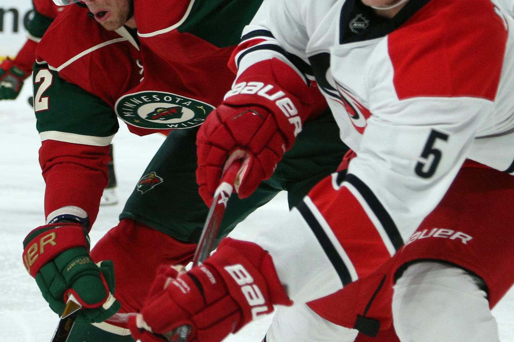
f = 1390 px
(1) What distance is the red hockey glove at pixel (210, 298) from the camera at?
Solution: 2.27 meters
